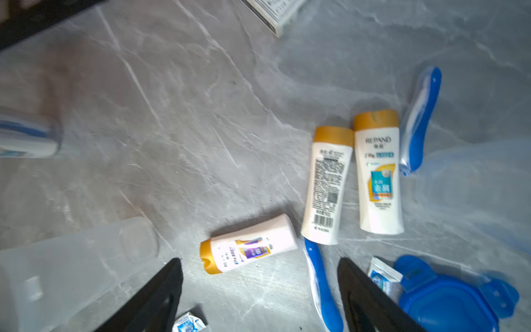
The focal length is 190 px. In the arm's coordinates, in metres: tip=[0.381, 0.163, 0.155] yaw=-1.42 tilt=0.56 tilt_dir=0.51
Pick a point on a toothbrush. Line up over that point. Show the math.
Toothbrush: at (320, 275)
Where the gripper would land: (283, 216)
Offset right in the image ≈ 0.040 m
Offset up in the image ≈ -0.063 m
Image right, in the arm's axes = (cos(yaw), sin(yaw)) = (cos(-1.42), sin(-1.42)) = (0.150, -0.989)
Image up, in the arm's axes = (-sin(yaw), cos(yaw)) = (0.989, 0.150)
Move = offset right · image right + offset up · image up = 0.040 · (0.150, -0.989) + (-0.063) · (0.989, 0.150) = (-0.056, -0.049) m
New position = tip + move = (0.381, 0.163) + (-0.056, -0.049) = (0.325, 0.114) m
Length of the move = √((-0.056)² + (-0.049)²) = 0.074 m
Lined up to begin with (within 0.02 m)? 0.074 ≥ 0.02, so no
